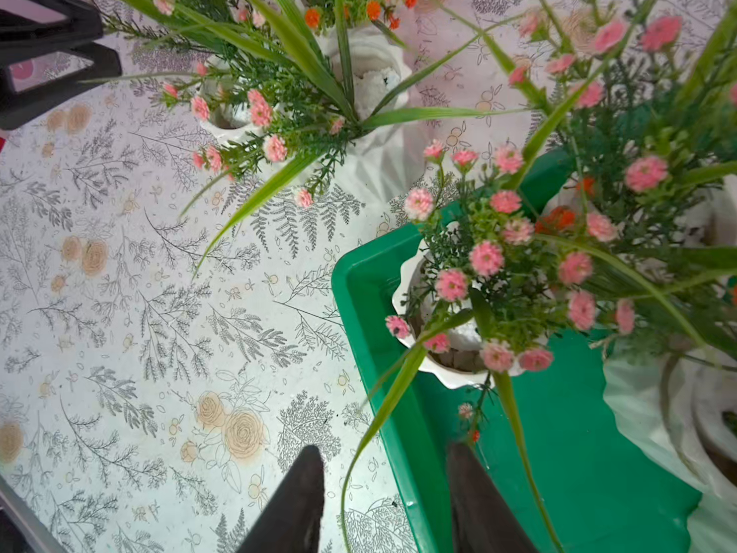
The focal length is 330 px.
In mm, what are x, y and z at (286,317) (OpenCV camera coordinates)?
(-73, 34, 304)

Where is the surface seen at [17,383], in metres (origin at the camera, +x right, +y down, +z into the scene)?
(-0.391, 0.111, 0.389)

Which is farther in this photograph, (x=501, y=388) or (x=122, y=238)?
(x=122, y=238)

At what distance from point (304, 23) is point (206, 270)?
0.772ft

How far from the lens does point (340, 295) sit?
224 millimetres

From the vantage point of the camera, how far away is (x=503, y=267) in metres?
0.119

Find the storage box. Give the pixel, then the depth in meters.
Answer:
[582, 448], 0.219 meters

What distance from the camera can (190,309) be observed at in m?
0.336

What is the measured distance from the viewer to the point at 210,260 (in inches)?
13.34

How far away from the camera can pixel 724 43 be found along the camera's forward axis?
10.6 centimetres

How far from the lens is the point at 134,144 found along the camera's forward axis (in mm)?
400

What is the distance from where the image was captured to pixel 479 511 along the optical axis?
2.69 inches

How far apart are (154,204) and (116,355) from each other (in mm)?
152

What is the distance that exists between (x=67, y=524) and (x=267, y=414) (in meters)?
0.237

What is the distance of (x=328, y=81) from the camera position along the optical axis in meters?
0.184

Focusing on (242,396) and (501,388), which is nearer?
(501,388)

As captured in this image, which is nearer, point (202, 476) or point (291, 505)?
point (291, 505)

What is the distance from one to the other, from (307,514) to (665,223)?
13.9 cm
